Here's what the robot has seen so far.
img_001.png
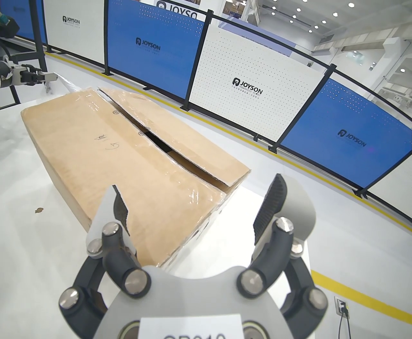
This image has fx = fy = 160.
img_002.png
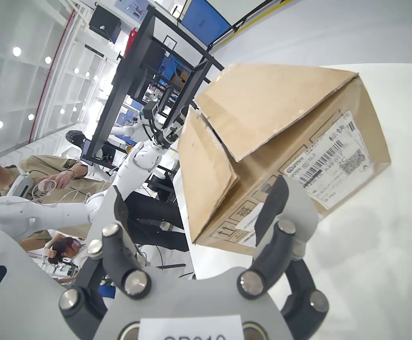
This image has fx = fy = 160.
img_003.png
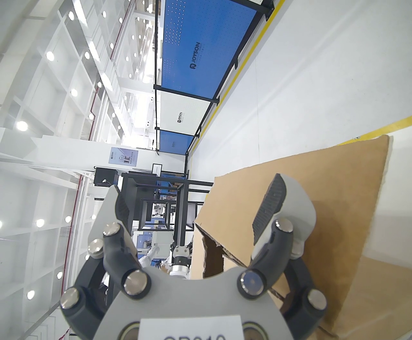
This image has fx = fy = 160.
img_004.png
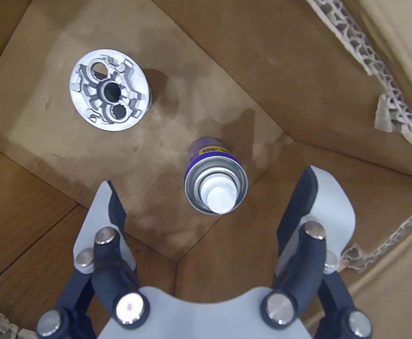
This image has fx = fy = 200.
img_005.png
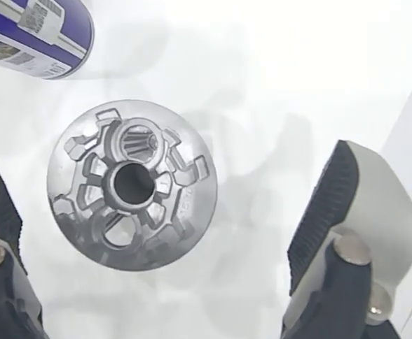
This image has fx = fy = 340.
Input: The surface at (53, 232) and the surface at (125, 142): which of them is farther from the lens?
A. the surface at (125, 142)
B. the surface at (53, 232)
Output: B
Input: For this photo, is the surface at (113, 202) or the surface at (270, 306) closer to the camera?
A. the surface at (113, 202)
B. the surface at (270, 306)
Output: A
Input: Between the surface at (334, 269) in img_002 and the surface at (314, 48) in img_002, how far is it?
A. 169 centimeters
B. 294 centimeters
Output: A
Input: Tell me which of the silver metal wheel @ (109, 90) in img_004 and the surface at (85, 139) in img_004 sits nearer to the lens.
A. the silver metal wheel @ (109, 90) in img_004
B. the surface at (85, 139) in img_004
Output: A
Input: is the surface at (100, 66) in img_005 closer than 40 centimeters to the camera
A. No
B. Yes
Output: B
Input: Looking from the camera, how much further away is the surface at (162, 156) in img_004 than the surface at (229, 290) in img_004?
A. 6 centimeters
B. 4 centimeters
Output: A
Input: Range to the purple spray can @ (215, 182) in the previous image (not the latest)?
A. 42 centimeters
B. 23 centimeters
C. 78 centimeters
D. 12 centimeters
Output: D
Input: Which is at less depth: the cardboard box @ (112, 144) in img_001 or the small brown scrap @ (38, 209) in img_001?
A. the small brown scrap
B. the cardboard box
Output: B
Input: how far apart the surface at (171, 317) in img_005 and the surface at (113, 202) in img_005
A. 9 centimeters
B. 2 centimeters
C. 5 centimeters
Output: A
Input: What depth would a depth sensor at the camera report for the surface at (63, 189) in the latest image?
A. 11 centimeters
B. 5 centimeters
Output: A
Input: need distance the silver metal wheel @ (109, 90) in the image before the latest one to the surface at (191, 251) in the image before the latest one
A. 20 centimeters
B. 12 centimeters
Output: A
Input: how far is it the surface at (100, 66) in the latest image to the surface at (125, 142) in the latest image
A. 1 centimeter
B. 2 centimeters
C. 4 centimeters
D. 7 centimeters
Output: D
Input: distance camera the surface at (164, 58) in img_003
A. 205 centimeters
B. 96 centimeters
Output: A
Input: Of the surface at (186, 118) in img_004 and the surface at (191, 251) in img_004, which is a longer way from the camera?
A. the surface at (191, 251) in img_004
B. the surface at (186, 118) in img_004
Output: A
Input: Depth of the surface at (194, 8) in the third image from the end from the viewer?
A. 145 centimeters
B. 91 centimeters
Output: A
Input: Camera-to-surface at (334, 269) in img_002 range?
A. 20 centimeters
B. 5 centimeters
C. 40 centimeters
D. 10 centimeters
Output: A
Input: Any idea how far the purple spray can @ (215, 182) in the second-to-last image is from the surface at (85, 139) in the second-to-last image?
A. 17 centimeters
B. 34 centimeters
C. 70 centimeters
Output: A
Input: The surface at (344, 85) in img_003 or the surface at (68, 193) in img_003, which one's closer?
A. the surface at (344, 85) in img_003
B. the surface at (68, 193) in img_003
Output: A
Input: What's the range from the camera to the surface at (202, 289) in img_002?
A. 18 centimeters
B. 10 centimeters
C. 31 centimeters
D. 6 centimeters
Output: D
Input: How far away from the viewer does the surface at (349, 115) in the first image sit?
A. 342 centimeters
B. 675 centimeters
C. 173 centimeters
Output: C
